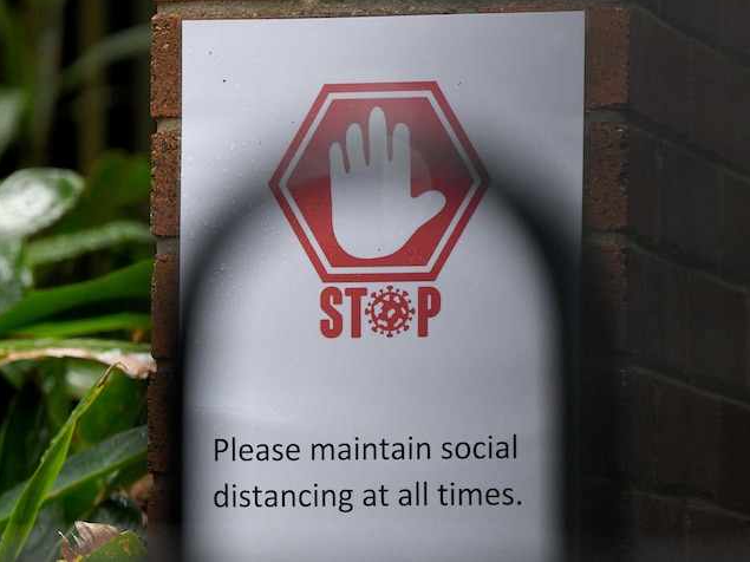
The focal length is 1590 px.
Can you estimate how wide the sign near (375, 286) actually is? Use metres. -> approx. 0.27 m
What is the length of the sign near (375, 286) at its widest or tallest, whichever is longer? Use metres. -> approx. 0.39 m
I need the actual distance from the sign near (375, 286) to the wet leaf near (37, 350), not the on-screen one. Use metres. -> approx. 0.32 m
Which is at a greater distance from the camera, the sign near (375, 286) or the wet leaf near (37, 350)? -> the wet leaf
